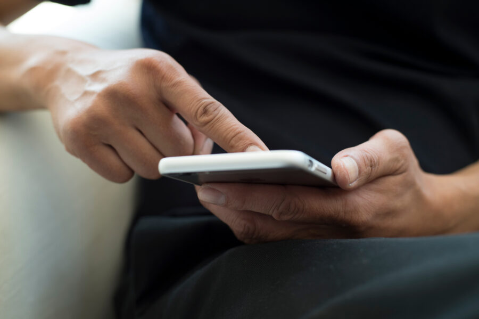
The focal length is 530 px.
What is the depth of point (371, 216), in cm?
33.0
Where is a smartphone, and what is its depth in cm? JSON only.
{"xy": [249, 168], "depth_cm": 23.1}
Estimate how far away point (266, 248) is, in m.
0.298
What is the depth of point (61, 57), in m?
0.345
